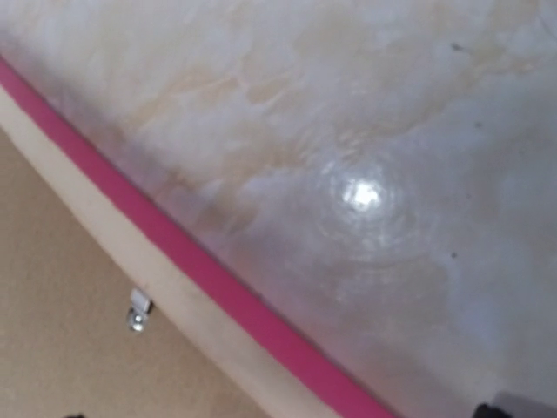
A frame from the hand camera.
Under 10 centimetres from the camera, the clip at (137, 313)? Write 1 for yes and 0 for no.
Answer:
0
Under 5 centimetres from the camera, pixel (359, 343)? Write 1 for yes and 0 for no.
Answer:
0
Under 6 centimetres from the camera, pixel (246, 153)? Write 1 for yes and 0 for no.
Answer:
0
Under 8 centimetres from the camera, pixel (432, 273)? Write 1 for yes and 0 for no.
Answer:
0
Under 4.4 centimetres from the camera, pixel (498, 211)? Write 1 for yes and 0 for no.
Answer:
0
Under 30 centimetres from the camera, pixel (168, 293)? Write 1 for yes and 0 for no.
Answer:
1
How far off is pixel (255, 386) from whoever took this picture? A rough figure will do.
Answer:
roughly 12 centimetres
